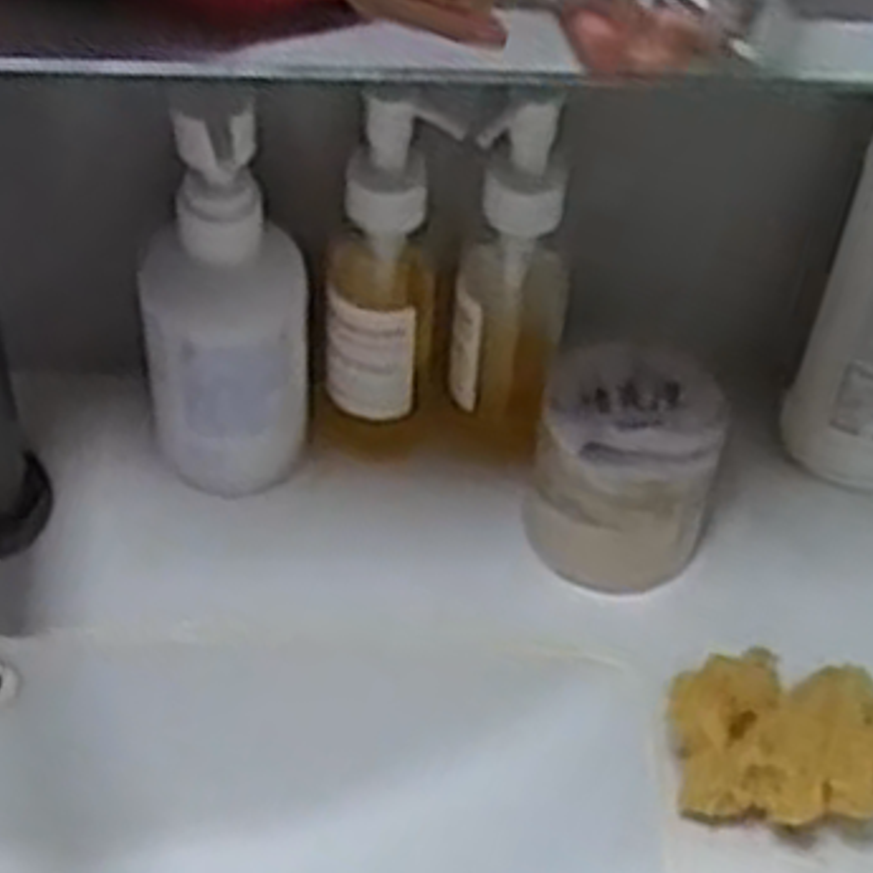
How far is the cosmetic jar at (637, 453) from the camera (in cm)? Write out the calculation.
Edges: (625, 341), (625, 595)
Physical size ≈ 9.3 cm
Apparent size = 595 − 341 = 254 px
Focal length ≈ 1770 px
Distance = focal length × physical size ÷ apparent size = 1770 × 9.3 ÷ 254 = 64.8 cm
